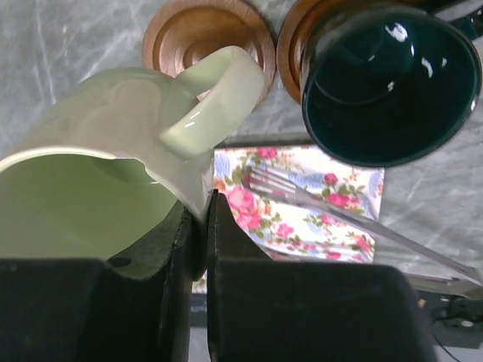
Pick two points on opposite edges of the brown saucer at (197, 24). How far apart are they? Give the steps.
Real size ≈ 10.0 cm
Edge pixels: (151, 20), (275, 57)
Size in the image = √((275 - 151)² + (57 - 20)²) = 129 px
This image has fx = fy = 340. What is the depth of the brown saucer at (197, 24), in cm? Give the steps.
Depth = focal length · real size / size in the image = 340 · 10.0 / 129 = 26.4 cm
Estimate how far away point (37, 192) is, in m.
0.147
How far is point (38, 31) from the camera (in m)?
0.289
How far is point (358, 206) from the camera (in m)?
0.333
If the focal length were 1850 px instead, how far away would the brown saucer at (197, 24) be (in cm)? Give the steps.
Depth = focal length · real size / size in the image = 1850 · 10.0 / 129 = 143.4 cm
